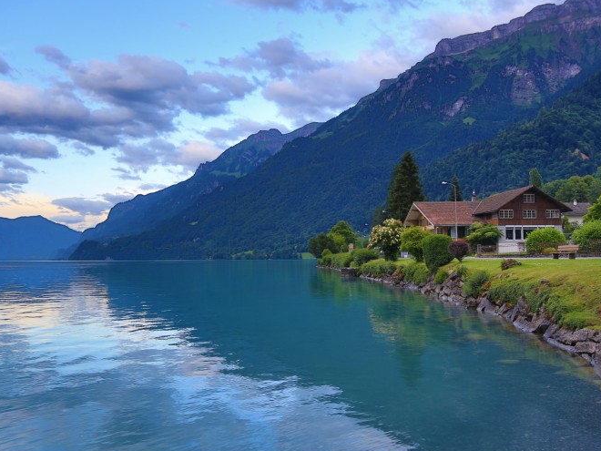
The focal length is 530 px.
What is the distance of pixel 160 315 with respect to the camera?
1935 inches

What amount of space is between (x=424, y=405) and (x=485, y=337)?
15.4m

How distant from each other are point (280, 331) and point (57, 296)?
4511 centimetres

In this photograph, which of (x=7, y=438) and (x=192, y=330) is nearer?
(x=7, y=438)

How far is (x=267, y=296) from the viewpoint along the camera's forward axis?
231 ft

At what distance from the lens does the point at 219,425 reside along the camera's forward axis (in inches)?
709

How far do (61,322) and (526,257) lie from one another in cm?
5283

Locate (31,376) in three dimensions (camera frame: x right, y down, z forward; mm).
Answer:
(-13051, 7332, 25138)

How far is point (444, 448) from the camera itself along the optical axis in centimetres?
1575

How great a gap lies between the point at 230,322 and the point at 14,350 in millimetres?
17509

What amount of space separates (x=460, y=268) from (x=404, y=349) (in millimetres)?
31519

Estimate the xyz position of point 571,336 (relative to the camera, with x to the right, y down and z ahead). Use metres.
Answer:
(14.47, 5.95, 28.75)

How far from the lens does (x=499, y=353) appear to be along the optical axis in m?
28.9

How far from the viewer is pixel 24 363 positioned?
92.1 feet

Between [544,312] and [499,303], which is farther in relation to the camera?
[499,303]

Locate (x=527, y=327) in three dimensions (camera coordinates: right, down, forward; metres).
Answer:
(15.00, 6.75, 35.46)

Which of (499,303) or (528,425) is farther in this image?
(499,303)

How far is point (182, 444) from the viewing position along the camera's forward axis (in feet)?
53.8

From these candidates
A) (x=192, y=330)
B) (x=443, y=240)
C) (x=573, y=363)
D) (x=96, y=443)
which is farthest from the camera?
(x=443, y=240)

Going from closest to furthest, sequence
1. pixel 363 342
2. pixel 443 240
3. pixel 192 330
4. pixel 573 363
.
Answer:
1. pixel 573 363
2. pixel 363 342
3. pixel 192 330
4. pixel 443 240

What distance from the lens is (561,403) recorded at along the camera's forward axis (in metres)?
19.8

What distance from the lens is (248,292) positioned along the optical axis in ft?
254

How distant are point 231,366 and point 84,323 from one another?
70.9ft
